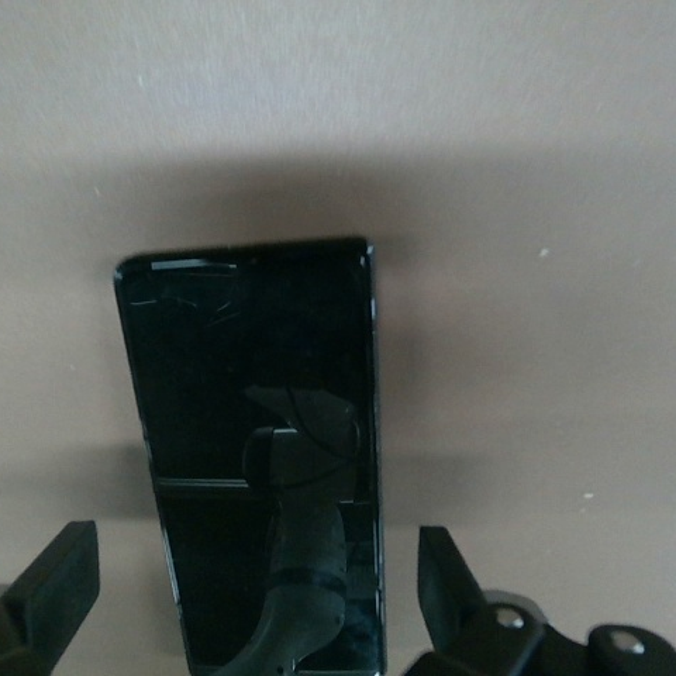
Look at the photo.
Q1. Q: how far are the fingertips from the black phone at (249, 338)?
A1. 6.2 cm.

